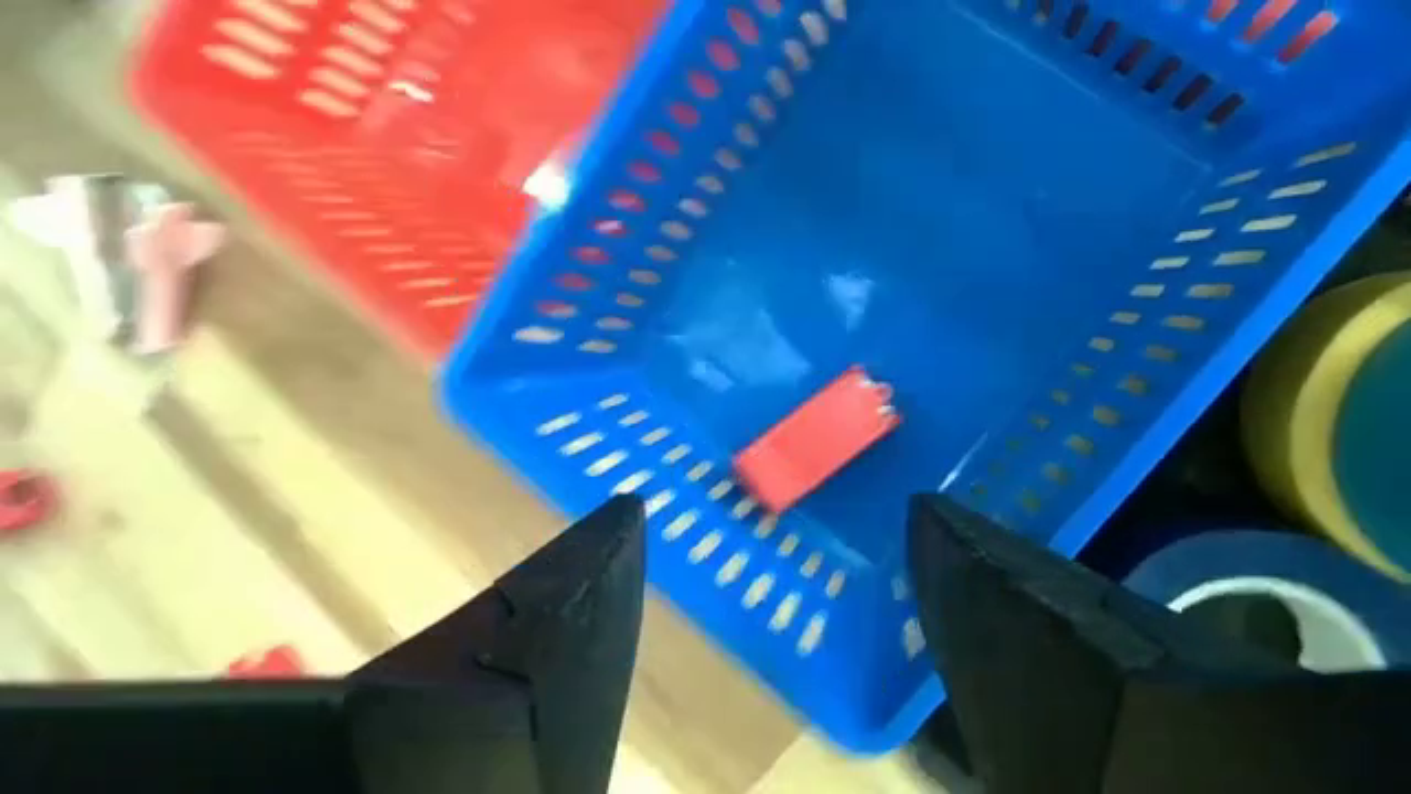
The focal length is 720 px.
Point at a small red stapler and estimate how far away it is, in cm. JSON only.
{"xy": [814, 437], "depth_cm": 15.8}
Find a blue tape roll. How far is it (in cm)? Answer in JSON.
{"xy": [1246, 607], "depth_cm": 14.3}
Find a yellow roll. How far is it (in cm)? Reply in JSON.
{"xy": [1339, 382], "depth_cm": 12.9}
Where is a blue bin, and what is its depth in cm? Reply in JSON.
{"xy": [1059, 243], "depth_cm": 16.1}
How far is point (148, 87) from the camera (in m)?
0.17
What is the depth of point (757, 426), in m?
0.18
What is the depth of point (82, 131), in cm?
24.6
